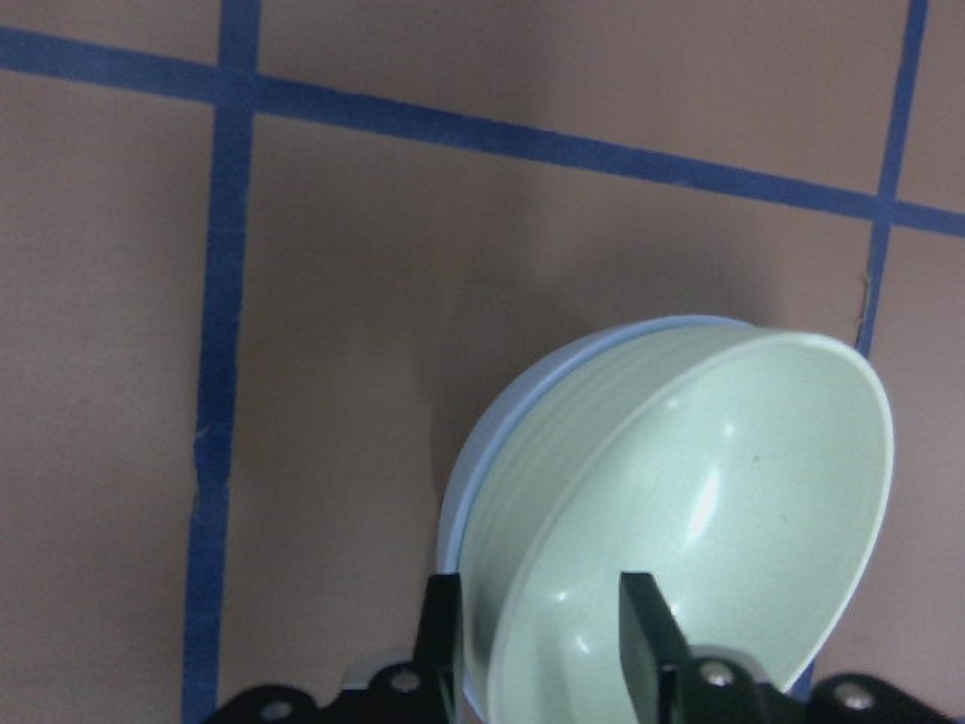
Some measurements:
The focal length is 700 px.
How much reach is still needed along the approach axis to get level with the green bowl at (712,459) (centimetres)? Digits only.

7.7

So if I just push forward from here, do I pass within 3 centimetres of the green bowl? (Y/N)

N

